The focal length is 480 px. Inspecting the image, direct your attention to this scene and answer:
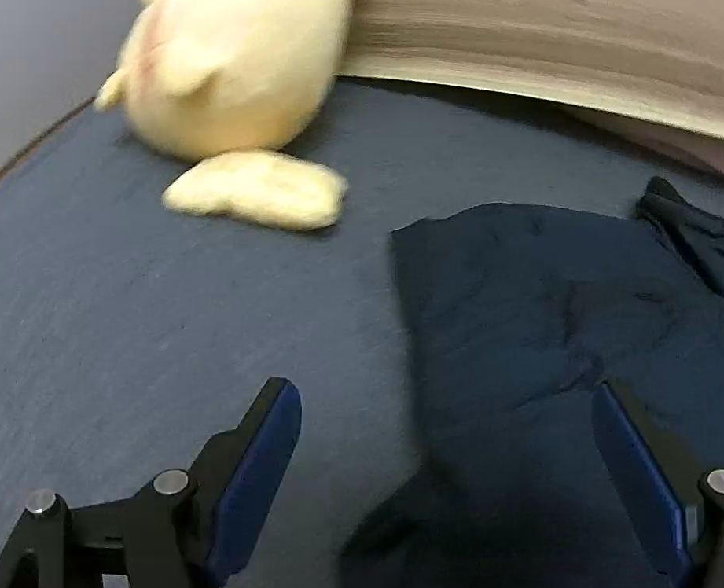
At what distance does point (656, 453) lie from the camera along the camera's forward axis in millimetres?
77

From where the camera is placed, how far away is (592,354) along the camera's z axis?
0.213 meters

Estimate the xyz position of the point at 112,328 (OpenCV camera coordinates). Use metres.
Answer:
(-0.143, 0.021, 0.249)

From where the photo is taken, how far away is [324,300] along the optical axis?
0.878 ft

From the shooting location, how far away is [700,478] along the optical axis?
0.069 metres

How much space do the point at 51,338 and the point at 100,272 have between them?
57 millimetres

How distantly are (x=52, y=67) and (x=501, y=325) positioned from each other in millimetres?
1210

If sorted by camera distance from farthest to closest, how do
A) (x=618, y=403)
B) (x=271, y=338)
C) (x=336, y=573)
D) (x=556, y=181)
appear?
1. (x=556, y=181)
2. (x=271, y=338)
3. (x=336, y=573)
4. (x=618, y=403)

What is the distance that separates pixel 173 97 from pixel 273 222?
101 mm

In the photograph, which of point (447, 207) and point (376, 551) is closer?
point (376, 551)

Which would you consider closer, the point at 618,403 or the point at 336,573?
the point at 618,403

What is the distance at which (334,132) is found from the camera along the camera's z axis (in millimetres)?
387

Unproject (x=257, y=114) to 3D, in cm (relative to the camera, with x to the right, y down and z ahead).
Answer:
(-6.9, -11.0, 28.5)

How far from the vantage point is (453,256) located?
0.253m

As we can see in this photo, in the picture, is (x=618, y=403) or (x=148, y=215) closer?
(x=618, y=403)

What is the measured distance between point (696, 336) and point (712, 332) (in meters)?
0.015

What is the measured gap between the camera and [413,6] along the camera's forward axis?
39.0 centimetres

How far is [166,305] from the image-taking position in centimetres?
26.3

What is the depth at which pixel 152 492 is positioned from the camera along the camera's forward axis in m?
0.078

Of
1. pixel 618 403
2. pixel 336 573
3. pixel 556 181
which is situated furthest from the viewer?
pixel 556 181

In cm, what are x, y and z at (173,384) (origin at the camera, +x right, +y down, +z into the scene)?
(-9.6, 4.6, 22.9)

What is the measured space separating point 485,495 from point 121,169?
13.66 inches

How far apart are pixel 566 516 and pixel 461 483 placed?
45 millimetres
